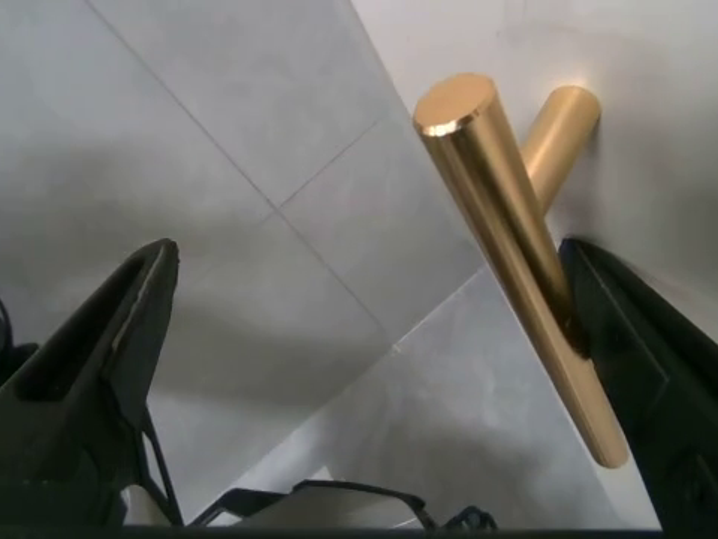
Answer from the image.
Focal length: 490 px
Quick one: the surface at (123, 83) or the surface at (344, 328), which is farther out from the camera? The surface at (344, 328) sits farther back.
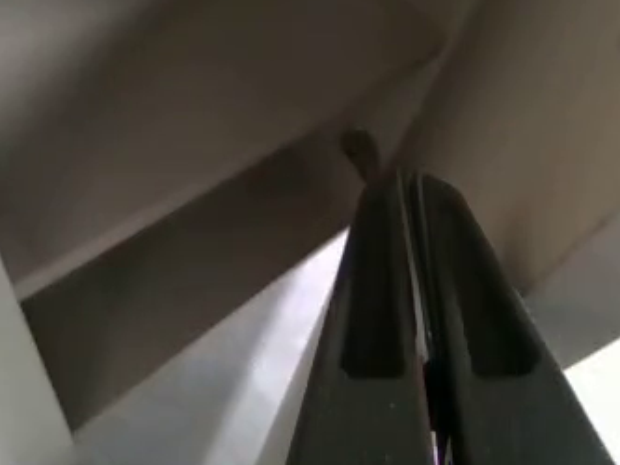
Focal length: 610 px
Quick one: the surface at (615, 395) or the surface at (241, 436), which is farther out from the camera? The surface at (615, 395) sits farther back.
